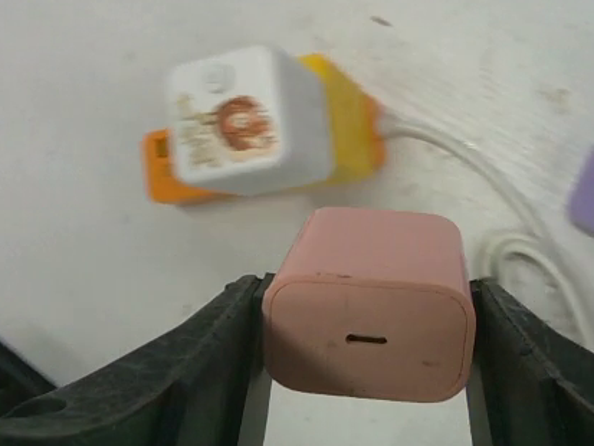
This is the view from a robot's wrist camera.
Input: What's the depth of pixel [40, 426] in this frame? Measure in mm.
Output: about 62 millimeters
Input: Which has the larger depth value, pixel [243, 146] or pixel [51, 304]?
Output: pixel [51, 304]
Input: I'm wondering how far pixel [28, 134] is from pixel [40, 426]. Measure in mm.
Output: about 497 millimeters
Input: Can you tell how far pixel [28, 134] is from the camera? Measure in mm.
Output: about 516 millimeters
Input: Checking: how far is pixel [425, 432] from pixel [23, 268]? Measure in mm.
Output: about 331 millimeters
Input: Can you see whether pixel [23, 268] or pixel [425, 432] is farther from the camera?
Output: pixel [23, 268]
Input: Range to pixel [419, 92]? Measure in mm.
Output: about 392 millimeters
